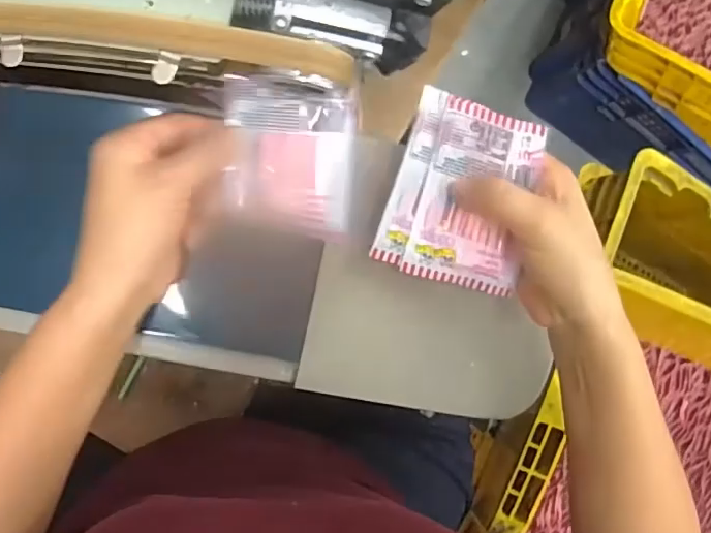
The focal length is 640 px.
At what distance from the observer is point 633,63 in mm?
758

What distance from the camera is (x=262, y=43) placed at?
27.2 cm

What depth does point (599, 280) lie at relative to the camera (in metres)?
0.312

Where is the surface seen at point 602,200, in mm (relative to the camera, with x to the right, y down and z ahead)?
(289, -81, 699)

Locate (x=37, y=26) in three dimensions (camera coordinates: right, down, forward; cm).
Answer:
(-14.1, -11.6, 25.1)

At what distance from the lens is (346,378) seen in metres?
0.383

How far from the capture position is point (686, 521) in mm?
322

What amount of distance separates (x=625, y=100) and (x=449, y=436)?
2.008 ft

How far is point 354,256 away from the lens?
1.222 ft

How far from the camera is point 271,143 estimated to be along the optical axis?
33.0 centimetres

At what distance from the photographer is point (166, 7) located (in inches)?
10.30

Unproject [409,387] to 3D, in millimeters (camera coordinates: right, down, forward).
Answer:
(35, 75, 390)

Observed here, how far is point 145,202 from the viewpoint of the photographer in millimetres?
290

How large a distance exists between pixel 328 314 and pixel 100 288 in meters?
0.143
